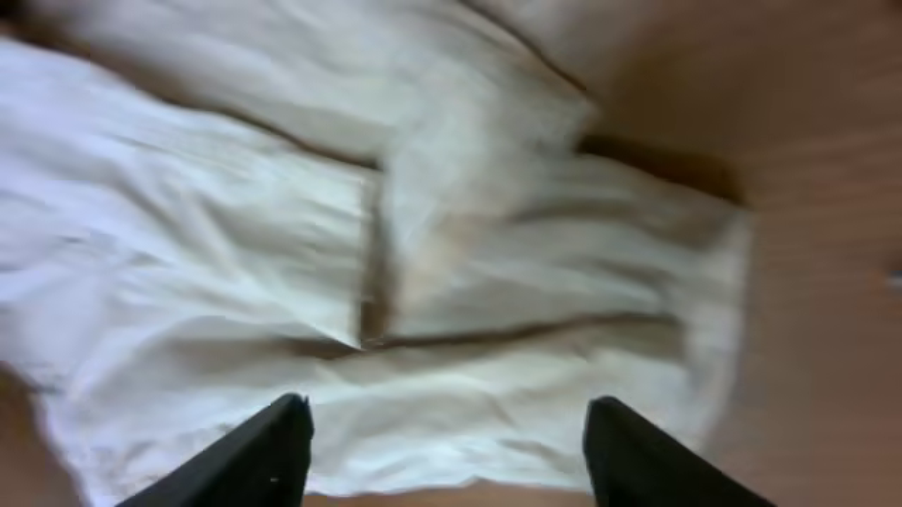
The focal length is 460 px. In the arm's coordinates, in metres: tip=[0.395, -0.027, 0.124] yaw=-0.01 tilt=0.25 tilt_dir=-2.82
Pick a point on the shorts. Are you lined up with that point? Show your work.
Shorts: pixel (353, 254)
Going straight down, the gripper lands at: (517, 191)
Gap right in the image ≈ -0.085 m
Gap up in the image ≈ -0.045 m
Image right, in the arm's axes = (cos(yaw), sin(yaw)) = (cos(-0.01), sin(-0.01)) = (1.000, -0.010)
Image up, in the arm's axes = (-sin(yaw), cos(yaw)) = (0.010, 1.000)
Move = gap right · image right + gap up · image up = -0.085 · (1.000, -0.010) + (-0.045) · (0.010, 1.000) = (-0.085, -0.044) m
Target = tip + move = (0.395, -0.027) + (-0.085, -0.044) = (0.310, -0.071) m
Distance to move = √((-0.085)² + (-0.044)²) = 0.096 m
Lined up (within 0.02 m)? 0.096 ≥ 0.02, so no
